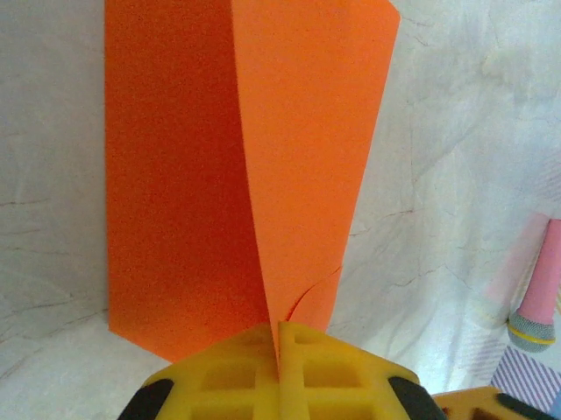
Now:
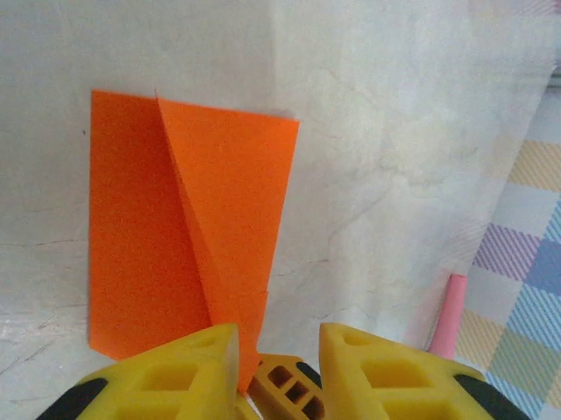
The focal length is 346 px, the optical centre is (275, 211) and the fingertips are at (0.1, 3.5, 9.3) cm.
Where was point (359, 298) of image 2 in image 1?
[448, 257]
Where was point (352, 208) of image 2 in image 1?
[445, 136]
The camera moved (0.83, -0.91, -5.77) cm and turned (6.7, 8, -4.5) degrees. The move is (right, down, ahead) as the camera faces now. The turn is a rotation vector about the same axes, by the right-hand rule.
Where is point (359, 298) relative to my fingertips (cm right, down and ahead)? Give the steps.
Same point in image 1: (448, 257)
Lens distortion: small
With the camera's turn undone = (448, 257) rotated by (-6.7, -8, 4.5) degrees = (389, 306)
Disparity in x = 389 − 359 = 30 px
Pixels from centre = 389 − 275 = 114 px
Depth = (focal length × move right − pixels from centre × move ahead) ÷ disparity = (346 × 0.83 − 114 × (-5.77)) ÷ 30 = (287.18 − (-657.78)) ÷ 30 = 944.96 ÷ 30 = 31.5 cm
Right of the camera ≈ 7.7 cm
Down from the camera ≈ 8.1 cm
From the fingertips = (right, down, depth) − fingertips = (7.7, 8.1, 31.5) − (0.1, 3.5, 9.3) = (7.6, 4.6, 22.2) cm
Would closing now pinch that exact spot? no
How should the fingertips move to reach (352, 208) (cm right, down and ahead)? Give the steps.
Same point in image 1: (445, 136)
Lens distortion: small
With the camera's turn undone = (445, 136) rotated by (-6.7, -8, 4.5) degrees = (390, 191)
Disparity in x = 390 − 352 = 38 px
Pixels from centre = 390 − 275 = 115 px
Depth = (focal length × move right − pixels from centre × move ahead) ÷ disparity = (346 × 0.83 − 115 × (-5.77)) ÷ 38 = (287.18 − (-663.55)) ÷ 38 = 950.73 ÷ 38 = 25.0 cm
Right of the camera = (x − centre x) × depth ÷ focal length = (352 − 275) × 25.0 ÷ 346 = 5.6 cm
Down from the camera = (y − centre y) × depth ÷ focal length = (208 − 211) × 25.0 ÷ 346 = -0.2 cm
From the fingertips = (right, down, depth) − fingertips = (5.6, -0.2, 25.0) − (0.1, 3.5, 9.3) = (5.5, -3.7, 15.7) cm
Would closing now pinch that exact spot? no
